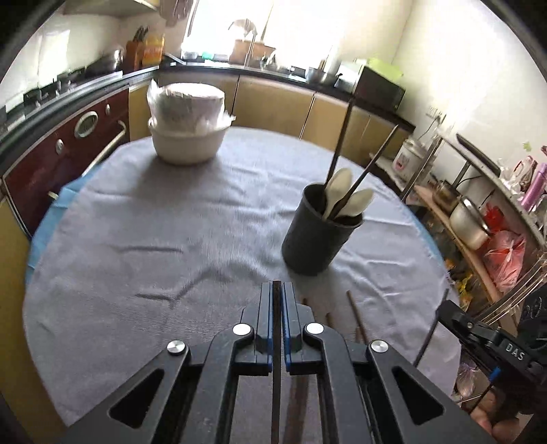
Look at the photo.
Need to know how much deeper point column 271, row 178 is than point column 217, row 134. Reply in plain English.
Compared with point column 217, row 134, point column 271, row 178 is farther from the lens by 0.059 meters.
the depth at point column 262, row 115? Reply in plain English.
Looking through the camera, point column 262, row 115 is about 1.013 meters away.
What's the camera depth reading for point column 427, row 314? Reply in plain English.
The picture puts point column 427, row 314 at a depth of 0.283 meters.
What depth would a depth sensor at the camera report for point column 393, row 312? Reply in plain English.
Relative to the camera, point column 393, row 312 sits at a depth of 0.273 meters.
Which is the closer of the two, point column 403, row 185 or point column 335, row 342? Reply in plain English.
Of point column 403, row 185 and point column 335, row 342, nearest the camera position is point column 335, row 342.
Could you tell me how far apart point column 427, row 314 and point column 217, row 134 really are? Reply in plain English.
The real-world distance between point column 427, row 314 and point column 217, row 134 is approximately 0.524 meters.
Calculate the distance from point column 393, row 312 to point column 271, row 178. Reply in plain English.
The distance separating point column 393, row 312 and point column 271, row 178 is roughly 0.344 meters.
